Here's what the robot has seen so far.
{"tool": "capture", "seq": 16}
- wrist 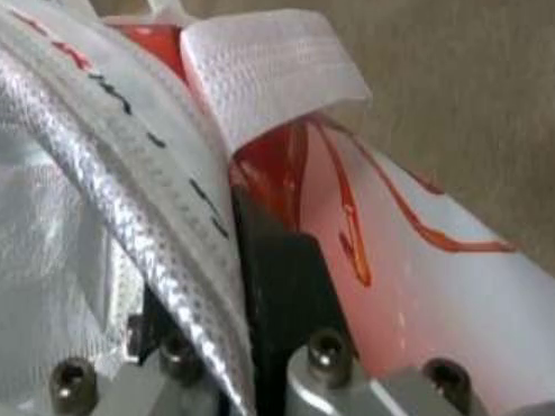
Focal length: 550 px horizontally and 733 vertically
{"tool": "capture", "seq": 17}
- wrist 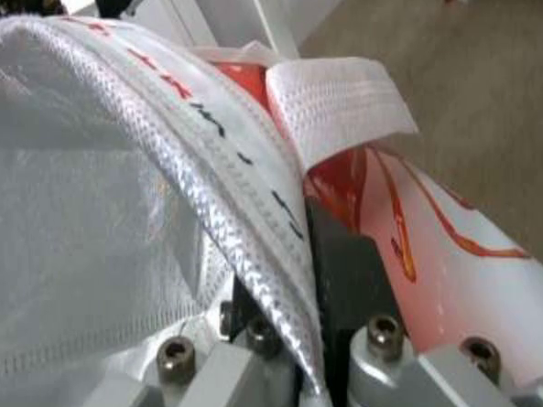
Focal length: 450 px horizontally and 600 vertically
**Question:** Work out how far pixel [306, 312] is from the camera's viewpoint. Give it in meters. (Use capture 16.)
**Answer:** 0.107 m

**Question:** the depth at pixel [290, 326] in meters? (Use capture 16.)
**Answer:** 0.103 m

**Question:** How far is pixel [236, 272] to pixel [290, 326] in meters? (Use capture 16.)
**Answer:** 0.013 m

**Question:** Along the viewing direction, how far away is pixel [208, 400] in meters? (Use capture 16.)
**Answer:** 0.092 m

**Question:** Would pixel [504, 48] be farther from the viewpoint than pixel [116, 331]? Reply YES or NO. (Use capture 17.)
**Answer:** YES

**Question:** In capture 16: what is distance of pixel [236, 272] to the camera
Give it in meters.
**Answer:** 0.108 m

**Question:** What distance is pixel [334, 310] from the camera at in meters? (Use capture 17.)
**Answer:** 0.100 m

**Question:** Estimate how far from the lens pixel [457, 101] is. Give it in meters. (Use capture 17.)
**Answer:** 1.049 m

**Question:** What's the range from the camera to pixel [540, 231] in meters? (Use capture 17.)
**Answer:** 0.788 m

